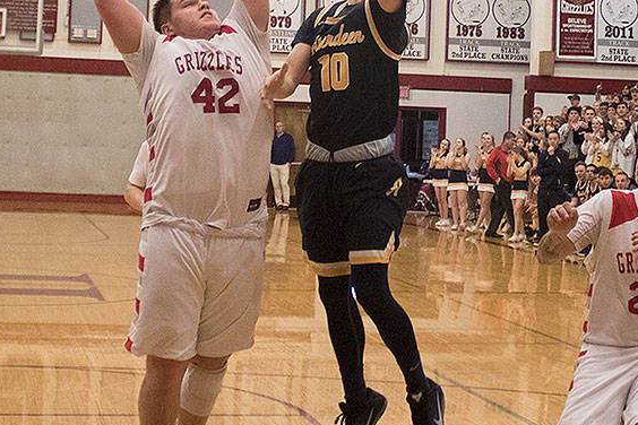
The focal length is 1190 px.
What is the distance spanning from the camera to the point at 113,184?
22.5 metres

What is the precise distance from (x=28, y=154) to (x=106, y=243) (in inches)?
286

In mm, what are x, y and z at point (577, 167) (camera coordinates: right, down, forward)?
(3611, -633, 16858)

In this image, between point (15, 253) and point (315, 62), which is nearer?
point (315, 62)

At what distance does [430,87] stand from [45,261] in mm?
11829

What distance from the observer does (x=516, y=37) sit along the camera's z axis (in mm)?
23340

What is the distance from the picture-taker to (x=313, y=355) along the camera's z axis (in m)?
7.94

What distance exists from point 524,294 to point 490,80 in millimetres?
12134

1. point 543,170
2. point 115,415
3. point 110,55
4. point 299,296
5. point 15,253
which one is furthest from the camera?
point 110,55

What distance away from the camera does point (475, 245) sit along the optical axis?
17.4 metres

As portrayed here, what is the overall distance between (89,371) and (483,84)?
17.1m

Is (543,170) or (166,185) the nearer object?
(166,185)

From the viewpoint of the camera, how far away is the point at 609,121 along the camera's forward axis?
18.5 m

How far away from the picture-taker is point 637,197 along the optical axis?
168 inches

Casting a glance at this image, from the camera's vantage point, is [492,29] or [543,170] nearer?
[543,170]

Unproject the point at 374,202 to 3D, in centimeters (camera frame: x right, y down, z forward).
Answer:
(20, -4, 423)

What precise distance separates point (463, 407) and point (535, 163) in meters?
10.9

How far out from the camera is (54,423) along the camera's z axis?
230 inches

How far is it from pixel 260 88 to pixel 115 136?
18.7 meters

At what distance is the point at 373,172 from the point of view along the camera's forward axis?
4244 mm

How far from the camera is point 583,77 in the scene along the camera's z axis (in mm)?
22521

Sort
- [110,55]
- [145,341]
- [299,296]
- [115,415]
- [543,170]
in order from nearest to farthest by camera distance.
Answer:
[145,341], [115,415], [299,296], [543,170], [110,55]

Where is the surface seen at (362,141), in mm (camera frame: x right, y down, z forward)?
(154, -252, 4241)
